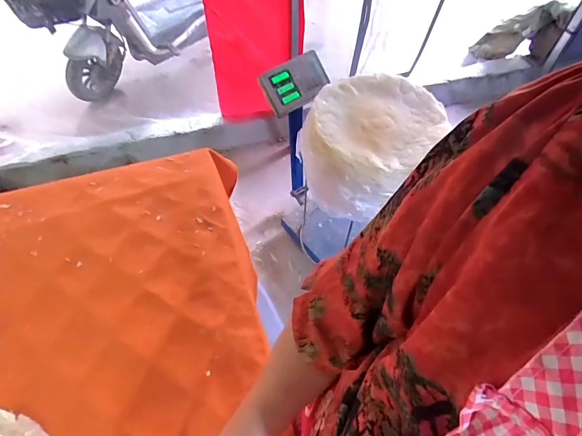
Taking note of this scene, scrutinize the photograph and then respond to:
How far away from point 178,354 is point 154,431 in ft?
0.339

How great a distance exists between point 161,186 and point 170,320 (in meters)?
0.302

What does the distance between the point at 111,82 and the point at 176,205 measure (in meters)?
1.768

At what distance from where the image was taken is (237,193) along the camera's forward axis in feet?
5.374

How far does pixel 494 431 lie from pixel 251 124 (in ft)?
5.675

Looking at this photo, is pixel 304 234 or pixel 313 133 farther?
pixel 304 234

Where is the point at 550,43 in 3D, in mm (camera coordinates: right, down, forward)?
(1513, -1016, 2111)

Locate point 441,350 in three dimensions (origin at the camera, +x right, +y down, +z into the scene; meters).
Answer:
(0.074, 0.065, 0.180)

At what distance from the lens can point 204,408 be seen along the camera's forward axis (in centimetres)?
51.5

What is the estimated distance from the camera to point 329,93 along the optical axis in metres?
1.032

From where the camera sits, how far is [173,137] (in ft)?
5.911

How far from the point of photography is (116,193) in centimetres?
74.7

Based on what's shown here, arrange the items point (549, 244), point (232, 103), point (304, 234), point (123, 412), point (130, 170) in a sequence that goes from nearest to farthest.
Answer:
point (549, 244) → point (123, 412) → point (130, 170) → point (304, 234) → point (232, 103)

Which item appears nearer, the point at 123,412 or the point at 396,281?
the point at 396,281

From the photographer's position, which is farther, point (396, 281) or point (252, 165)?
point (252, 165)

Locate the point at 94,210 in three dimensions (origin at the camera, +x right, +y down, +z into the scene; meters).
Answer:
(-0.388, -0.016, 0.717)

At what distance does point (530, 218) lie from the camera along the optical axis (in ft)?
0.499

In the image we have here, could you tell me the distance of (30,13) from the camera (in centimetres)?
164.0

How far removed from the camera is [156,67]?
2.143 meters

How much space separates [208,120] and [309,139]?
1045 millimetres

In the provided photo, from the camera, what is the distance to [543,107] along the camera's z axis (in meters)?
0.169

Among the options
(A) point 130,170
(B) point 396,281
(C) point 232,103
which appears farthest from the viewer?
(C) point 232,103

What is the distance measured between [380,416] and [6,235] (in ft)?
2.497
